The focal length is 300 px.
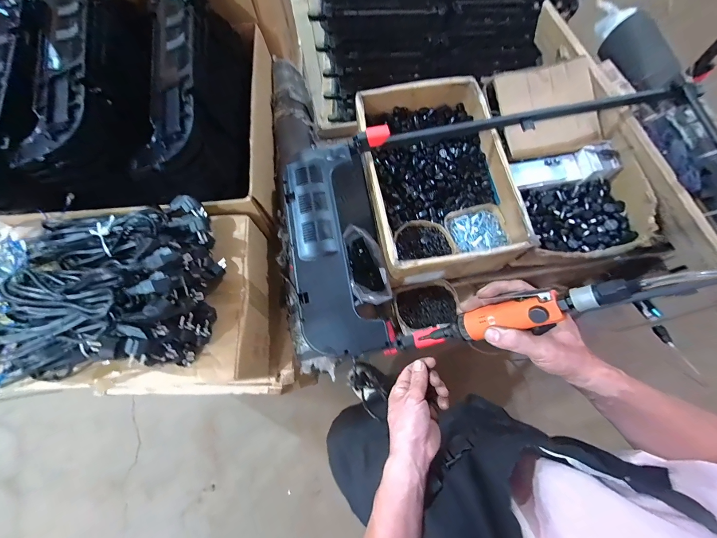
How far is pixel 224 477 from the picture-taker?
4.477 ft

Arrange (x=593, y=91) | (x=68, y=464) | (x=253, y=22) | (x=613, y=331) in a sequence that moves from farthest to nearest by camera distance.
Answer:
1. (x=68, y=464)
2. (x=613, y=331)
3. (x=593, y=91)
4. (x=253, y=22)

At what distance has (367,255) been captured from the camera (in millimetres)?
855

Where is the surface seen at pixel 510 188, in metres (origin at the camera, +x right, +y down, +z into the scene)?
(0.390, -0.207, 0.774)

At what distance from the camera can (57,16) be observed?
632 mm

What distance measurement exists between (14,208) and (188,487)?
51.48 inches

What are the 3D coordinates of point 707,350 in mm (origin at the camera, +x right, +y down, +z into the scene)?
(1176, 274, 1016)

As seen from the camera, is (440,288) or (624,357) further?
(624,357)

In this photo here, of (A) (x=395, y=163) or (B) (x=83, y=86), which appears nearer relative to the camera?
(B) (x=83, y=86)

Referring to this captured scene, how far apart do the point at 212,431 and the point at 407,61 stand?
2.233m

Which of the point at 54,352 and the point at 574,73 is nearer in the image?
the point at 54,352

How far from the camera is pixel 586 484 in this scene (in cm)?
27.1

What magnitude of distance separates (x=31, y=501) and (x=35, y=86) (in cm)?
176.0

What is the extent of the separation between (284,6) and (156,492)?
1.945 meters

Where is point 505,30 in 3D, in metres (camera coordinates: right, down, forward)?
(0.736, -1.194, 1.512)

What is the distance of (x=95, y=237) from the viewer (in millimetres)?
576

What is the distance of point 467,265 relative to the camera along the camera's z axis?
2.403 ft

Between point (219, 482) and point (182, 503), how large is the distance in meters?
0.151

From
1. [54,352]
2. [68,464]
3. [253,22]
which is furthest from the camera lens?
[68,464]

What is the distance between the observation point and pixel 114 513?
1259 mm

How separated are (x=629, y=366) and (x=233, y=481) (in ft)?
5.722

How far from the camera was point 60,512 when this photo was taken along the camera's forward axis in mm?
1278

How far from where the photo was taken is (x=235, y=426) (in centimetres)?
143.0
